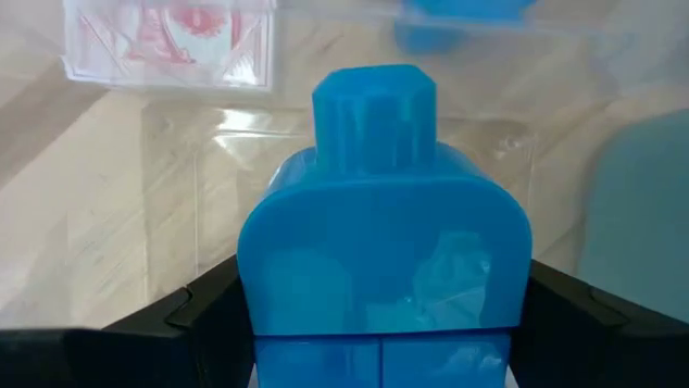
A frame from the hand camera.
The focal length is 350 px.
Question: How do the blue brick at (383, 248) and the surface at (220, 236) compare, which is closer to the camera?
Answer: I'd say the blue brick at (383, 248).

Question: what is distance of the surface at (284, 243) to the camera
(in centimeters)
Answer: Roughly 7.4cm.

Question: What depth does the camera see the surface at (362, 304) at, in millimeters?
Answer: Approximately 78mm.

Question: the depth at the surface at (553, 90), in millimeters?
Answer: Its depth is about 189mm.

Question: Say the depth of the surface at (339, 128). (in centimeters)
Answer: Estimated at 7.3cm.

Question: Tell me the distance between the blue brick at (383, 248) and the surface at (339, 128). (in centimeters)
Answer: That's roughly 2.7cm.

